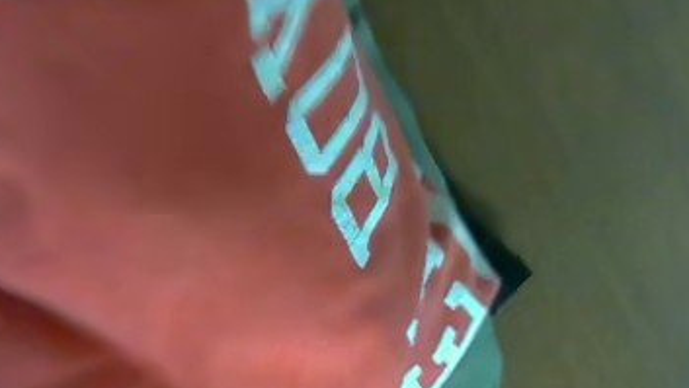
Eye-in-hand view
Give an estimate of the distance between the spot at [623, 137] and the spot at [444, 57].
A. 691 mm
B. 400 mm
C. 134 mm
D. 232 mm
C

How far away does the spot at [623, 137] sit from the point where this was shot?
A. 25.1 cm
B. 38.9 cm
B

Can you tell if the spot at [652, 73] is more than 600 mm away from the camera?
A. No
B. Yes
A

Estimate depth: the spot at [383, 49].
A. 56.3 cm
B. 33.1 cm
B

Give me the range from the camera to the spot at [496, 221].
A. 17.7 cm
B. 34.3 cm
B

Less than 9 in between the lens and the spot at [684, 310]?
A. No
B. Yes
A

